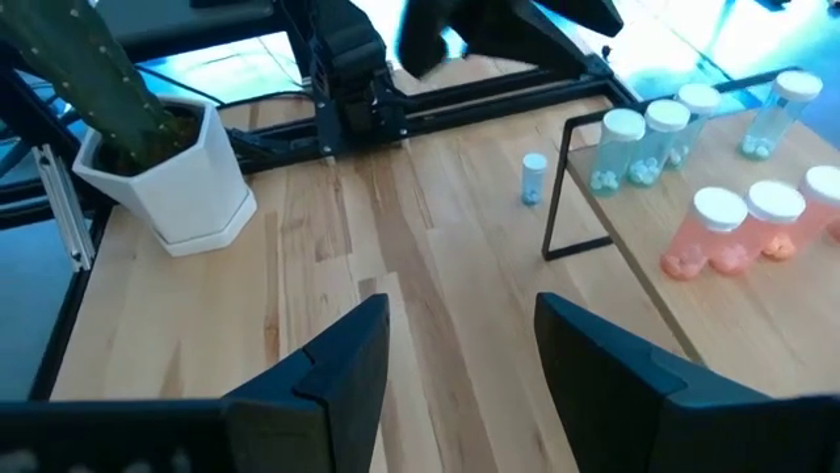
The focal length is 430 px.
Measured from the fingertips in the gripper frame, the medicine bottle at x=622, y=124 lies 4.6in right, 1.1in up and 7.5in forward.
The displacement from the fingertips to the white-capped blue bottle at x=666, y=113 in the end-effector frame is 5.8in right, 1.3in up and 7.8in forward.
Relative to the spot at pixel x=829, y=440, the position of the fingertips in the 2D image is higher.
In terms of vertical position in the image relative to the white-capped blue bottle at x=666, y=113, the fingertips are further down.
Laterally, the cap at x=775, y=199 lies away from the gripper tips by 7.0in right.
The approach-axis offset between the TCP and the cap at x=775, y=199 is 5.0in.
